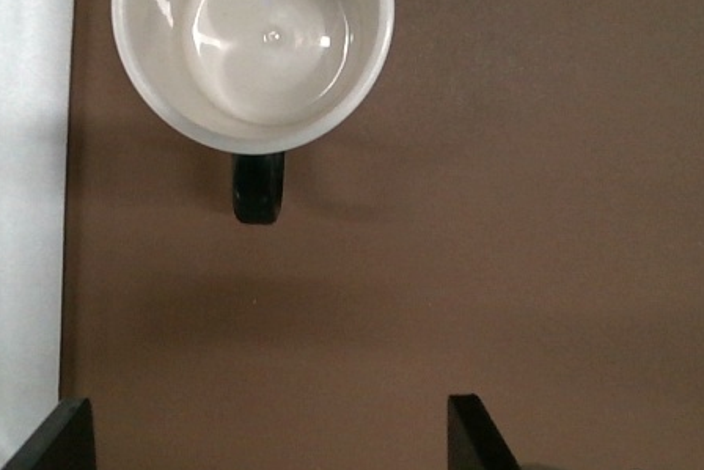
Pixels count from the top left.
**sideways + vertical offset from gripper axis to the cream-white ceramic mug
[centimetres]**
1.6 cm left, 12.7 cm up.

**What advance is still needed to bring the fingertips level with the cream-white ceramic mug, in centimetres?**
Approx. 13.5 cm.

